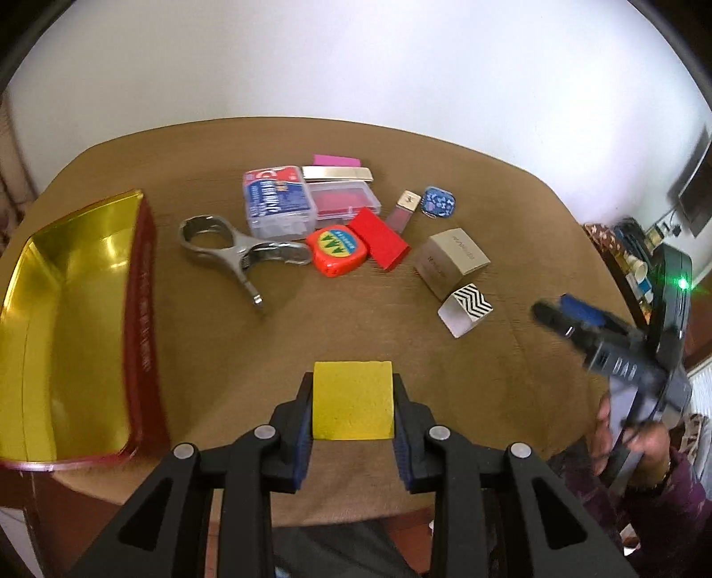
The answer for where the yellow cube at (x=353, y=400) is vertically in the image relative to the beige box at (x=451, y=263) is down.
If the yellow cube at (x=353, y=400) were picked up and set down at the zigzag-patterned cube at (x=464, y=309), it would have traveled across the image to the right.
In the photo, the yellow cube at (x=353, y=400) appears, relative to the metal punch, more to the right.
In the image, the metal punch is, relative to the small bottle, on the left.
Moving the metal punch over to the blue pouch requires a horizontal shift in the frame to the right.
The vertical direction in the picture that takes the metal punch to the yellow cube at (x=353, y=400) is down.
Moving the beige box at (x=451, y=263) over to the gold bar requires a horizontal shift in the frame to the left.
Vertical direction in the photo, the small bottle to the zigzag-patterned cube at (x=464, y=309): down.
